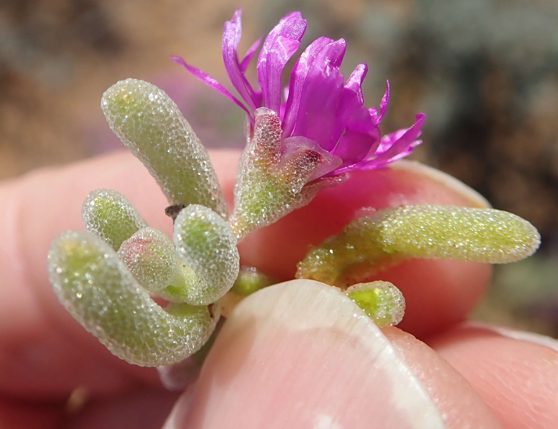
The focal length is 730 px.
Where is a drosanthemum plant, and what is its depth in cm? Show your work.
Position in the image: (263, 194)
Edges: (48, 257), (530, 224)
Size in pixels = sqrt((530 - 48)^2 + (257 - 224)^2) = 483 px
Physical size ≈ 2.8 cm
Depth = focal length * physical size / size in pixels = 730 * 2.8 / 483 = 4.2 cm
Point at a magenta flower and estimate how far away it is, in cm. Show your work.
Position in the image: (313, 99)
Edges: (224, 38), (402, 157)
Size in pixels = sqrt((402 - 224)^2 + (157 - 38)^2) = 214 px
Physical size ≈ 1.3 cm
Depth = focal length * physical size / size in pixels = 730 * 1.3 / 214 = 4.4 cm
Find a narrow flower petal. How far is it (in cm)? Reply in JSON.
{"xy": [321, 95], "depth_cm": 4.1}
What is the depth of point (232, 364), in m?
0.044
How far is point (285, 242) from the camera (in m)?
0.055
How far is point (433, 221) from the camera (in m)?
0.045
